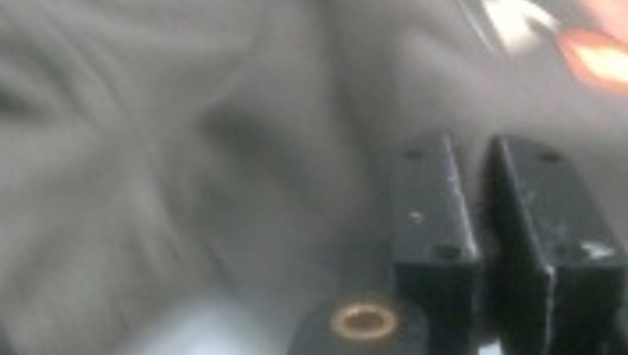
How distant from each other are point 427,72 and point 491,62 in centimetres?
1.5

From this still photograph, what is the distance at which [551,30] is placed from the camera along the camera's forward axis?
0.527 ft

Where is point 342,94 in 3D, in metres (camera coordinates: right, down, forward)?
(0.006, -0.016, 0.151)

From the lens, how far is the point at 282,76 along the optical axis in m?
0.160

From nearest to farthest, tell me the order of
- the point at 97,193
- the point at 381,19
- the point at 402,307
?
the point at 402,307, the point at 381,19, the point at 97,193

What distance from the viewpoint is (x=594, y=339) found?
0.242 ft

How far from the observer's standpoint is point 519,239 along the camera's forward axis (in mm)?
82

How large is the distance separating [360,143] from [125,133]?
0.064 metres

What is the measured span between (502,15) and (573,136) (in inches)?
1.42

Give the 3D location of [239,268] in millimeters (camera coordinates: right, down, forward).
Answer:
(-15, 19, 162)

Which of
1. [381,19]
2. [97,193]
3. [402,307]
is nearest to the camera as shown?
[402,307]

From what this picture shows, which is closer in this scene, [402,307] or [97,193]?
[402,307]

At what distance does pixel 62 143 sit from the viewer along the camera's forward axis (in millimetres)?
178

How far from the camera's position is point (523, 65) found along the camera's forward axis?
0.147 meters

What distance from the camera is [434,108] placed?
0.433ft

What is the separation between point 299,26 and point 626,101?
0.070 metres

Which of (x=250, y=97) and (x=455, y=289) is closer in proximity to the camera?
(x=455, y=289)

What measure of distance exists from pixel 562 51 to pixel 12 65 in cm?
12.6

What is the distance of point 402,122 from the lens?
0.137 metres

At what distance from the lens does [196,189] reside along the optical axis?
173 mm

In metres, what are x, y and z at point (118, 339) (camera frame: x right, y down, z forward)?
(-0.037, 0.031, 0.152)

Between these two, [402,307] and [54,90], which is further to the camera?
[54,90]
